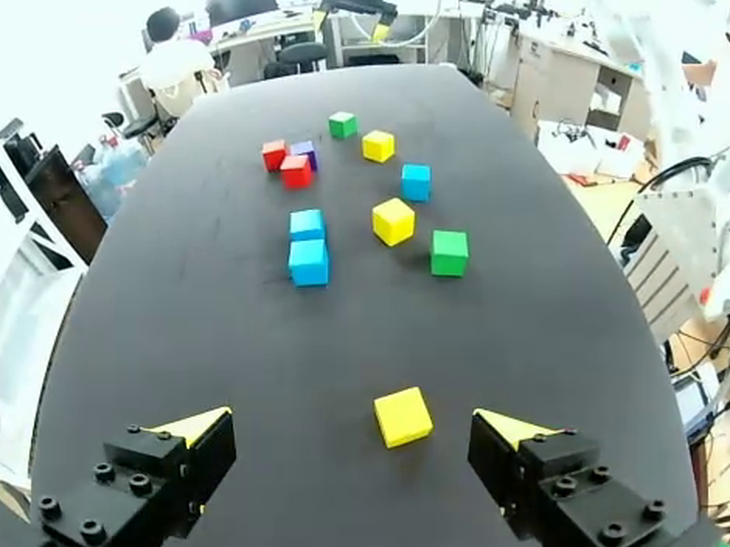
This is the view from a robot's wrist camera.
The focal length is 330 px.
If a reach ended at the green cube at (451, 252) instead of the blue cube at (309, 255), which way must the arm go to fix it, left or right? left
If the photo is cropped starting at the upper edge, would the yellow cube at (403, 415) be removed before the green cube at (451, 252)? no
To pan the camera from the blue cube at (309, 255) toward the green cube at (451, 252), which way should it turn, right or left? right
